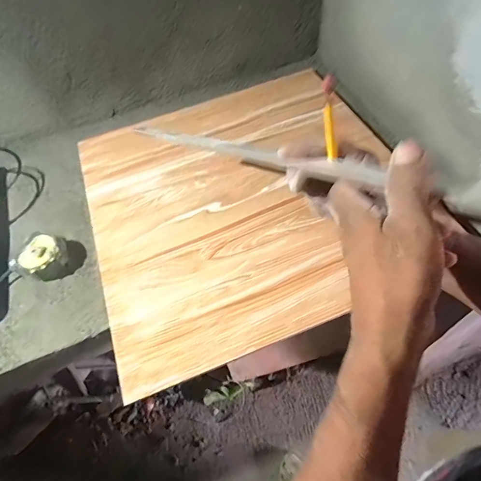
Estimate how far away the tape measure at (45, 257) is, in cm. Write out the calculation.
Edge pixels: (16, 259), (69, 259)
Physical size ≈ 9.4 cm
Apparent size = 69 − 16 = 53 px
Focal length ≈ 350 px
Depth = focal length × physical size / apparent size = 350 × 9.4 / 53 = 62.1 cm
